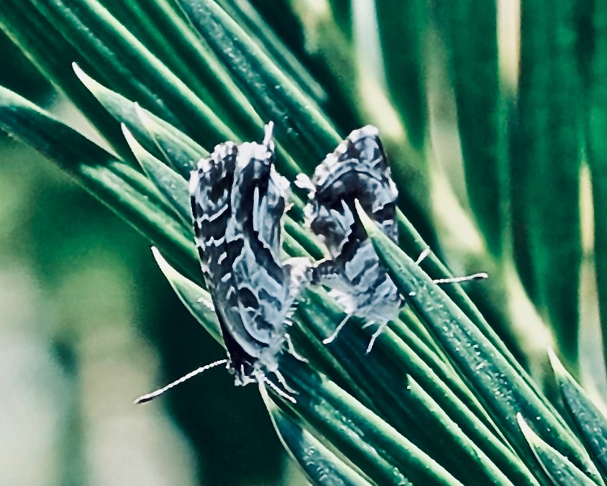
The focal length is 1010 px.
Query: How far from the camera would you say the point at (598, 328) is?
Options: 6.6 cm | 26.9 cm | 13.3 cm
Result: 6.6 cm
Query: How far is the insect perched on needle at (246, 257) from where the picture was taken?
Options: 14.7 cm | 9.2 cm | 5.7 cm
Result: 5.7 cm
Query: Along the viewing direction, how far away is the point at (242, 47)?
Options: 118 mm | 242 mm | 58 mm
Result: 58 mm
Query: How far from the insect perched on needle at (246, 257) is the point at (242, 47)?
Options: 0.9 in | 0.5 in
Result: 0.5 in
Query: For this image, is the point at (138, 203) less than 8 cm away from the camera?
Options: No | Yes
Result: Yes
